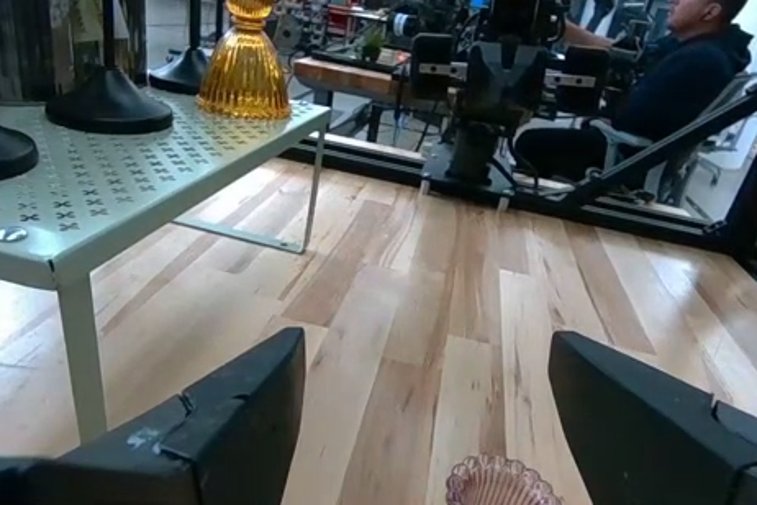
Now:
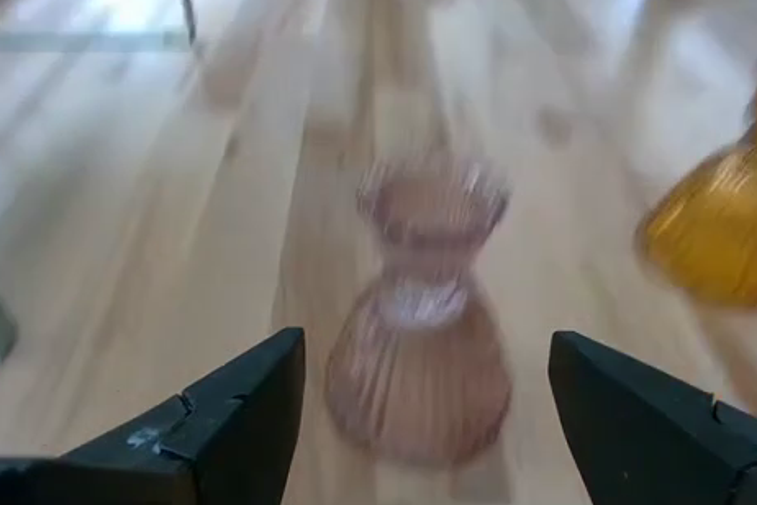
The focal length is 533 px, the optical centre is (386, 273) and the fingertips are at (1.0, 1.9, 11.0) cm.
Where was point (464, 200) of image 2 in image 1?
out of view
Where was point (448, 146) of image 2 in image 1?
[504, 408]
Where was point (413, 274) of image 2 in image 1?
out of view
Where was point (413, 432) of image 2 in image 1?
out of view
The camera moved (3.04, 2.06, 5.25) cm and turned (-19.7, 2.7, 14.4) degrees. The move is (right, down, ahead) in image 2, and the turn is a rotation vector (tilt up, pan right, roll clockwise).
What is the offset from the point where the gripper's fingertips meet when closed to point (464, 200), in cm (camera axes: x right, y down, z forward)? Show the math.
Match in image 1: out of view, so can't triangulate
Depth ≈ 14.5 cm
Right of the camera = (x - centre x) · depth / focal length = (464 - 386) · 14.5 / 533 = 2.1 cm
Down from the camera = (y - centre y) · depth / focal length = (200 - 273) · 14.5 / 533 = -2.0 cm
Offset = (right, down, depth) - fingertips = (2.1, -2.0, 14.5) - (1.0, 1.9, 11.0) = (1.1, -3.9, 3.5) cm
Is that point where the fingertips would close? no
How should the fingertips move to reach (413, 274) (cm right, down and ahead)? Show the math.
Match in image 1: out of view, so can't triangulate
Depth ≈ 14.9 cm
Right of the camera = (x - centre x) · depth / focal length = (413 - 386) · 14.9 / 533 = 0.8 cm
Down from the camera = (y - centre y) · depth / focal length = (274 - 273) · 14.9 / 533 = 0.0 cm
Offset = (right, down, depth) - fingertips = (0.8, 0.0, 14.9) - (1.0, 1.9, 11.0) = (-0.2, -1.9, 3.9) cm
Is that point where the fingertips would close? no
